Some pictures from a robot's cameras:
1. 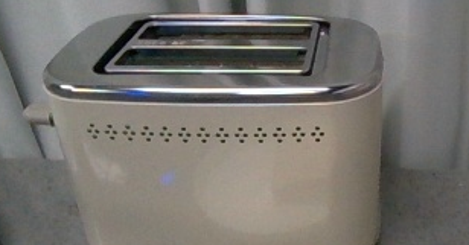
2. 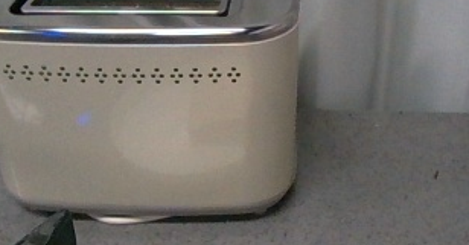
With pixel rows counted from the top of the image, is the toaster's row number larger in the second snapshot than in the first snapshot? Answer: no
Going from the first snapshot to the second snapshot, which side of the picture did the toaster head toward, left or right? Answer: left
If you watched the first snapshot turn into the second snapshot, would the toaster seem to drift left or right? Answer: left
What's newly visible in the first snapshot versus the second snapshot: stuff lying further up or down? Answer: up
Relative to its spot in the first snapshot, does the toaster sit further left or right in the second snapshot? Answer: left
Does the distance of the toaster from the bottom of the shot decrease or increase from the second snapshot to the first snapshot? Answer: decrease
